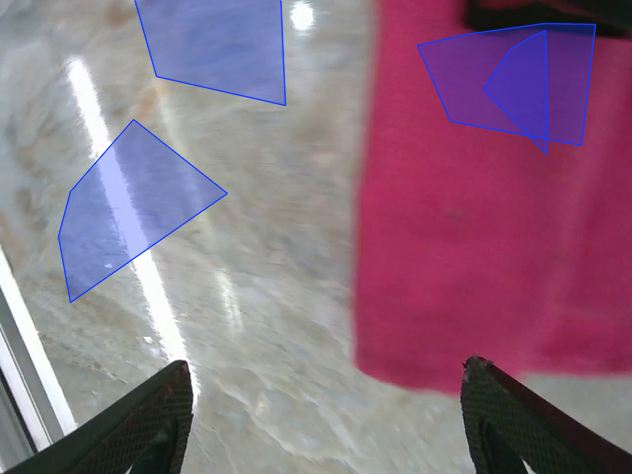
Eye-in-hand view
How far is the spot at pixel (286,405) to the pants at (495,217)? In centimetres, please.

Around 15.8 centimeters, point to point.

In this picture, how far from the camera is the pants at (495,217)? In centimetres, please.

Roughly 20.9 centimeters.

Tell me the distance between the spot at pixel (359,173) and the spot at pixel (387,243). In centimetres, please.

My estimate is 4.1 centimeters.

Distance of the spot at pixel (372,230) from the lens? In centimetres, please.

I'd say 21.1 centimeters.

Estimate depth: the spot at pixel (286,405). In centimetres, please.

22.4 centimeters.

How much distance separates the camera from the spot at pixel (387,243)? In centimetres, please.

21.2 centimeters from the camera.

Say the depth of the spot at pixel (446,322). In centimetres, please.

21.9 centimeters from the camera.

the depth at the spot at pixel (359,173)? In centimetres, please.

About 20.6 centimeters.

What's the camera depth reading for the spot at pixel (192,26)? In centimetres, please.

It's about 19.1 centimeters away.

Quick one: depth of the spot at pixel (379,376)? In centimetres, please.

I'd estimate 22.5 centimeters.

